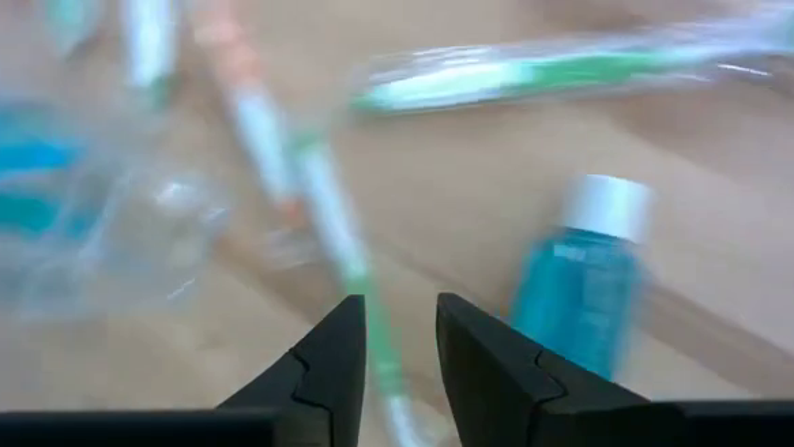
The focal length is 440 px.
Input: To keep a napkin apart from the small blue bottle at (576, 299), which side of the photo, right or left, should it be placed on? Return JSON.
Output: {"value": "left"}
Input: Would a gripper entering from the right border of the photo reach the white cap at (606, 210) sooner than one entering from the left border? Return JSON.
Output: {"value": "yes"}
